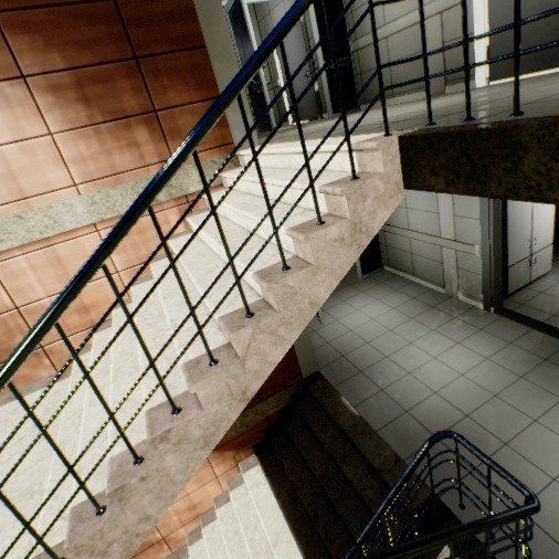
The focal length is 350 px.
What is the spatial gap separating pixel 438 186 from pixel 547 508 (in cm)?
335

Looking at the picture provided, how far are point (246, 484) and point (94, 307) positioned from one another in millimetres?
3301

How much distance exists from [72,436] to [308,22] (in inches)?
324

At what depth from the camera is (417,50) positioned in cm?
512

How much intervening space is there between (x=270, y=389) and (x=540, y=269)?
17.2 ft

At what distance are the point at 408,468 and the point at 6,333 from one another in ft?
13.7

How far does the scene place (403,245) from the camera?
285 inches

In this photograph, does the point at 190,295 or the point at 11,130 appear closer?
the point at 190,295

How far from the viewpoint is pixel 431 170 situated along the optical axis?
1.76m

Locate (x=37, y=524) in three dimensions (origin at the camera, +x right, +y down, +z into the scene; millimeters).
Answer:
(-1560, 1580, 2446)

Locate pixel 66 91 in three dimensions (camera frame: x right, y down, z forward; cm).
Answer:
(-202, -181, 346)

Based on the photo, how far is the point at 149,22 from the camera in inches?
139

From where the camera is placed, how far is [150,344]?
8.94 feet

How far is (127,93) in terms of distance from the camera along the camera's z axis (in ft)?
11.9

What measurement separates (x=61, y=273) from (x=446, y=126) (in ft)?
12.8

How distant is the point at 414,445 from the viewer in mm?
4072

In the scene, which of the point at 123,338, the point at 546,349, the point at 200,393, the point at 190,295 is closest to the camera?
the point at 200,393

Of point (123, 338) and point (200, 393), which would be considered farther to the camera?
point (123, 338)

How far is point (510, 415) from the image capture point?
13.3 feet

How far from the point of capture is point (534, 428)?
384cm

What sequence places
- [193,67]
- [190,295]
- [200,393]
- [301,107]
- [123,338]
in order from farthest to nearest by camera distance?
[301,107], [193,67], [123,338], [190,295], [200,393]

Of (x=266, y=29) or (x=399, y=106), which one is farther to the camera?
(x=266, y=29)

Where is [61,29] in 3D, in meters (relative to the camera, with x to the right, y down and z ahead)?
(-1.99, -2.30, 3.30)
